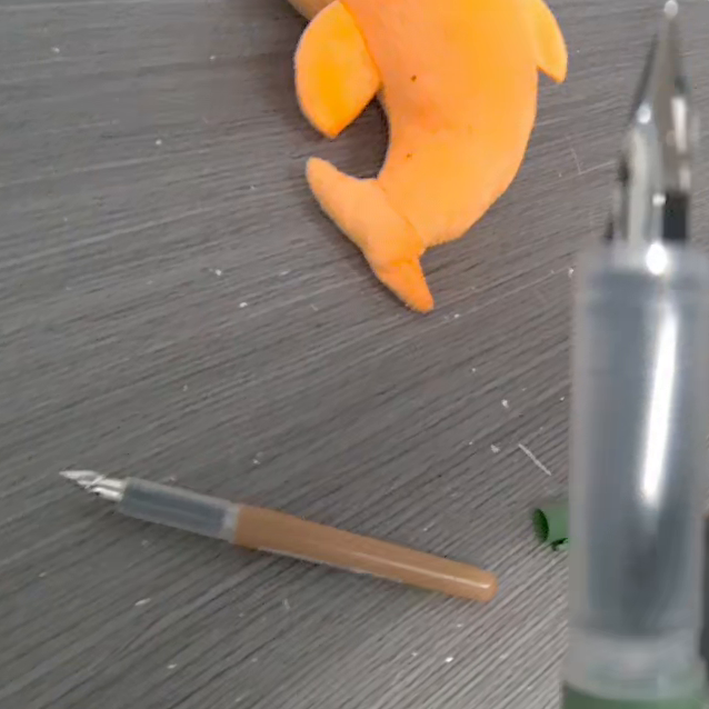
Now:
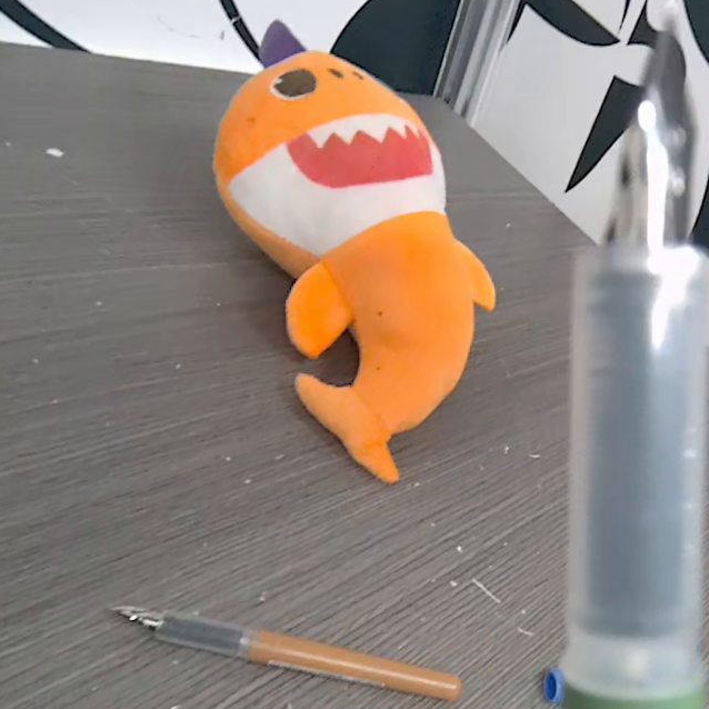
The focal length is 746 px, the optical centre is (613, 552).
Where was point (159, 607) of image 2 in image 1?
[123, 471]
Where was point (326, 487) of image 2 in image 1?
[342, 315]
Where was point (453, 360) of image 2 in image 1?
[508, 150]
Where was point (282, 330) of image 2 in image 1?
[292, 96]
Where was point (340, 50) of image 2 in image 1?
out of view
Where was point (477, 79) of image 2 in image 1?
out of view
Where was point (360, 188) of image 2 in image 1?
out of view
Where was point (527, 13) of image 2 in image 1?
out of view
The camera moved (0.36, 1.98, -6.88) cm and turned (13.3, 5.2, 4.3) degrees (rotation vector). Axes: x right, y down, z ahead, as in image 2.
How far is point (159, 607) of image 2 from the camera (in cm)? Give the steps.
Match in image 1: (123, 471)
Lens distortion: small
Without the rotation = (123, 471) rotated by (-13.3, -5.2, -4.3) degrees = (17, 688)
Disparity in x = 17 - 159 = -142 px
Pixels from centre = 17 - 613 = -596 px
Depth = (focal length * move right - pixels from centre * move ahead) / disparity = (746 * 0.36 - (-596) * (-6.88)) / (-142) = (268.56 - 4100.48) / (-142) = -3831.92 / (-142) = 27.0 cm
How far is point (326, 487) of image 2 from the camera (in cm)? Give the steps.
Match in image 1: (342, 315)
Lens distortion: small, but non-square pixels can throw off triangulation
Depth by eye ~ 34.8 cm
